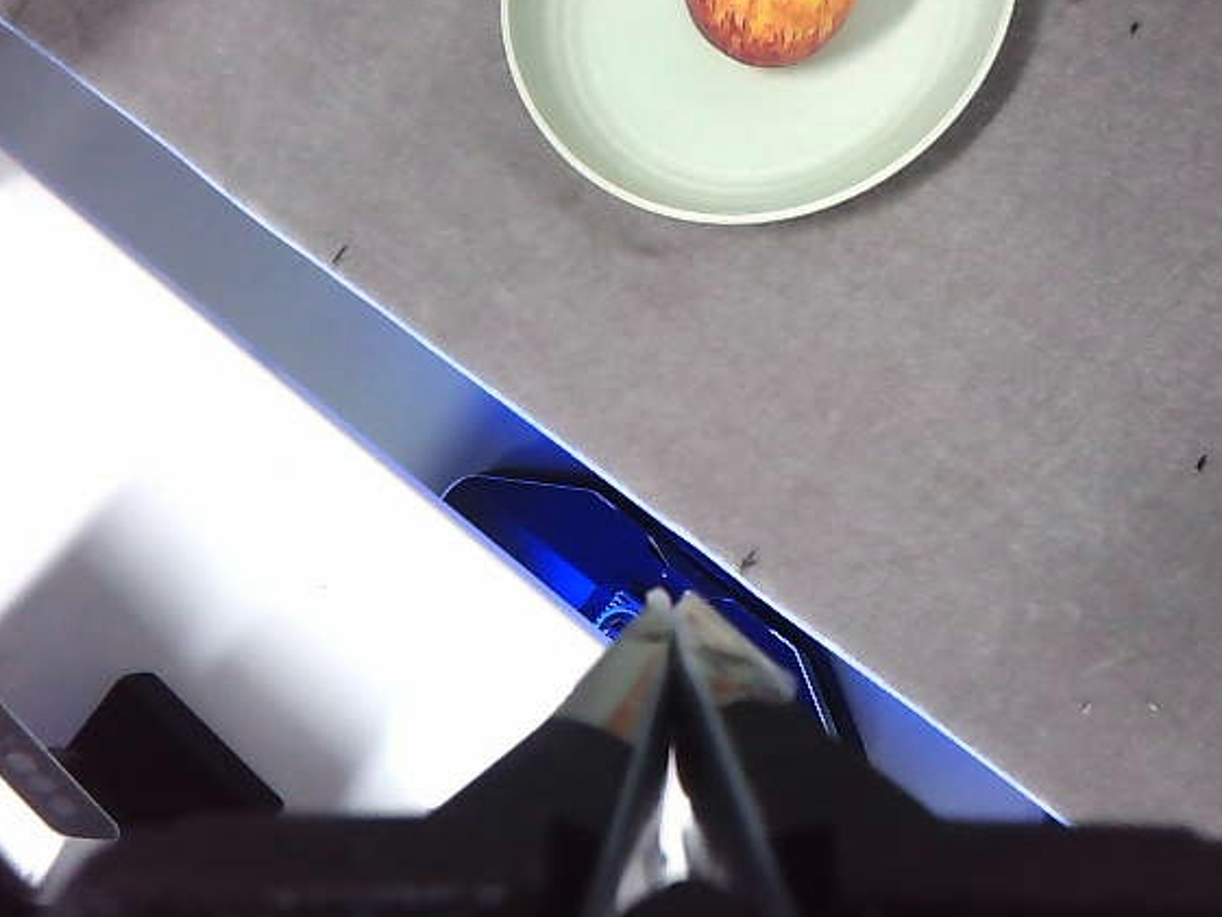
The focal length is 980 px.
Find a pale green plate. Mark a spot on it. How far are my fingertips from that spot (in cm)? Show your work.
Where the fingertips would meet: pixel (674, 625), depth ≈ 13.4 cm
Pale green plate: pixel (698, 136), depth ≈ 39.9 cm
Forward = object depth - fingertip depth = 39.9 - 13.4 = 26.5 cm
Right of the fingertips ≈ 0.9 cm
Down from the fingertips ≈ -14.8 cm
Straight-line distance = √(forward² + right² + down²) = √(26.5² + 0.9² + (-14.8)²) = 30.4 cm
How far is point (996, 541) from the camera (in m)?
0.355
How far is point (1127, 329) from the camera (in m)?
0.357
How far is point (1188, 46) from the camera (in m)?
0.368
